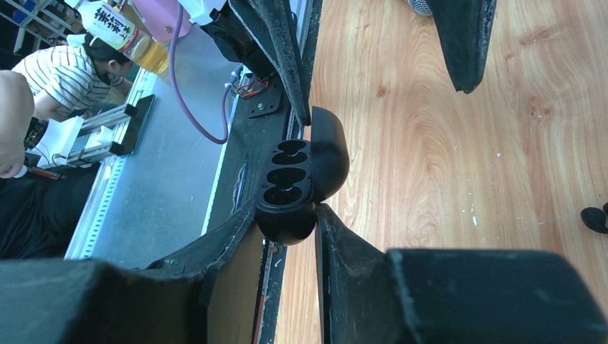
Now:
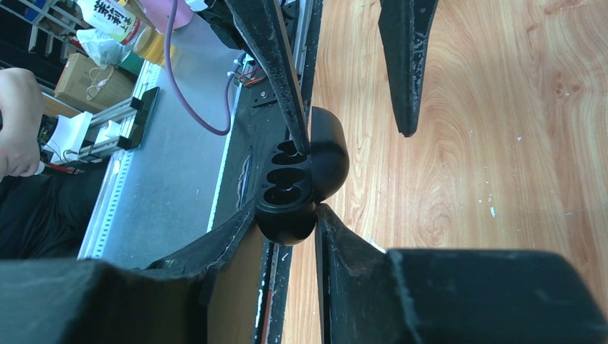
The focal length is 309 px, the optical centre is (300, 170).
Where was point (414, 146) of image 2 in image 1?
[404, 159]
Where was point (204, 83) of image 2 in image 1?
[201, 93]
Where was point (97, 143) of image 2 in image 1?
[87, 148]
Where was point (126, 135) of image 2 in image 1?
[119, 141]
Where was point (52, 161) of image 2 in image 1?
[39, 165]
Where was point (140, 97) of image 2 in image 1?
[134, 103]
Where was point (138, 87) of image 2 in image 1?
[133, 94]
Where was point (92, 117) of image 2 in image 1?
[84, 122]
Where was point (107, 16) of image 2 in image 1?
[107, 24]
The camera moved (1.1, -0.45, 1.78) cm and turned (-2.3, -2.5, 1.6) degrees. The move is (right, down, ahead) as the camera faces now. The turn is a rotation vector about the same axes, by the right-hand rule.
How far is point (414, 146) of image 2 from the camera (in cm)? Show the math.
In image 1: (404, 159)
Lens distortion: small
Corrected for the turn = (404, 159) rotated by (2.3, 2.5, -1.6) degrees = (419, 143)
Disparity in x = 419 − 414 = 5 px, too small to triangulate
Depth ≈ 32.6 cm
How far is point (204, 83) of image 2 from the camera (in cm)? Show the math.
In image 1: (201, 93)
Lens distortion: small
Corrected for the turn = (201, 93) rotated by (2.3, 2.5, -1.6) degrees = (212, 83)
Disparity in x = 212 − 204 = 8 px, too small to triangulate
Depth ≈ 64.0 cm
